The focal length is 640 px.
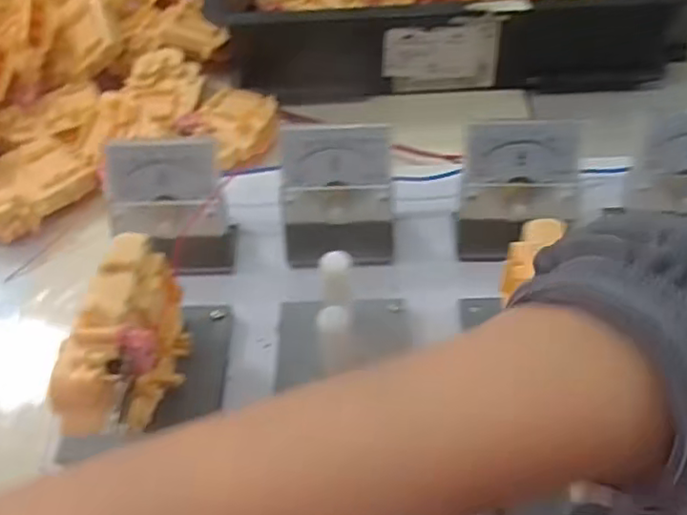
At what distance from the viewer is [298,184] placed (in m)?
0.358

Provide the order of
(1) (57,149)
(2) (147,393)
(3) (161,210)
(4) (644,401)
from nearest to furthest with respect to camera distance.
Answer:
(4) (644,401), (2) (147,393), (3) (161,210), (1) (57,149)

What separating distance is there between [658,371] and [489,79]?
0.463 meters

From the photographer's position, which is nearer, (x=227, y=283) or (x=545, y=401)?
(x=545, y=401)

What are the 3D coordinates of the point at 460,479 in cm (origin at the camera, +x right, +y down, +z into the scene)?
(3.0, 5.8, 16.6)

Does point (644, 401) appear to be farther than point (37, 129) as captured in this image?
No

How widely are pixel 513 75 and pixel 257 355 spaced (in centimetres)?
37.2

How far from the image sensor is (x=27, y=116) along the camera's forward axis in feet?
1.808

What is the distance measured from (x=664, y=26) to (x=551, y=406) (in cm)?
52.0

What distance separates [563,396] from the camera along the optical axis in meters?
0.164

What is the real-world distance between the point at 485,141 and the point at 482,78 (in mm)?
252

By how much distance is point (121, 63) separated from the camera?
602 millimetres

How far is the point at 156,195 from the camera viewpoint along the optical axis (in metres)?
0.362

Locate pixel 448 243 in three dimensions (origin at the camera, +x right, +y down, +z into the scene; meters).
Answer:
(0.064, -0.008, 0.389)

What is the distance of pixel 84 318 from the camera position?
27.2cm

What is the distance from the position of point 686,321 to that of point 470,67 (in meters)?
0.442

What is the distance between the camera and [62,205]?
20.11 inches

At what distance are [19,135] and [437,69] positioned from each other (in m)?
0.366

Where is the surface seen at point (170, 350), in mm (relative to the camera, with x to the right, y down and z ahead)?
(-87, 47, 322)

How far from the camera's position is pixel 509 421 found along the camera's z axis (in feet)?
0.545

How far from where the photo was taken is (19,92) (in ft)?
1.843

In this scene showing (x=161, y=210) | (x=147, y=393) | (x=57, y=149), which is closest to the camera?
(x=147, y=393)

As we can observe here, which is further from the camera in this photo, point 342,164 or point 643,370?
point 342,164
